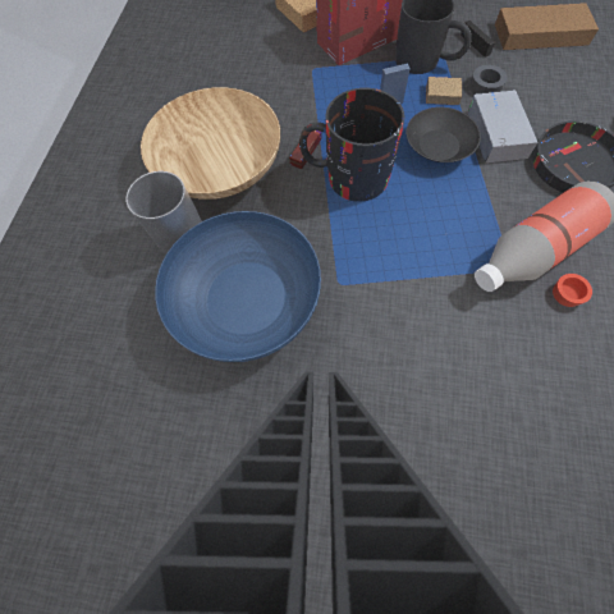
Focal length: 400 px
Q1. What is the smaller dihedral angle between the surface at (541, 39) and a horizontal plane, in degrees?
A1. 89

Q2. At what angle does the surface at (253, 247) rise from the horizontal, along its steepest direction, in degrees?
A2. 30

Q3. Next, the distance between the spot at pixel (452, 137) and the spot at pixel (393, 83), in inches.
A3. 4.6

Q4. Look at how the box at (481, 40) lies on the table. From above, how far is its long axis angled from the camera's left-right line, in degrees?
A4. 62

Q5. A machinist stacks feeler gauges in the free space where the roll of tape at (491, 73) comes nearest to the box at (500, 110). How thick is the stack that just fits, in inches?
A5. 0.9

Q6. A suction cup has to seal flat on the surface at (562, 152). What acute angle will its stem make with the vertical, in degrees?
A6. 0

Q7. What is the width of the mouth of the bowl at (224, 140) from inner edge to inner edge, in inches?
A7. 7.4

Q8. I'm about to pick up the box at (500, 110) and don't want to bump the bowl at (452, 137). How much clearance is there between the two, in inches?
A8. 0.3

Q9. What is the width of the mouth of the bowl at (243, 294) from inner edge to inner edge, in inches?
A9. 7.3

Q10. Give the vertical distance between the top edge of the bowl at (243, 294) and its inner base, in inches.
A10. 1.9

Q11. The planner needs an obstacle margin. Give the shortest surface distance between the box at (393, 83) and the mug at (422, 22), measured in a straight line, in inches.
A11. 2.3

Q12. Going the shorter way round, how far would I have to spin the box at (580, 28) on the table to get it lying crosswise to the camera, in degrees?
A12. 2

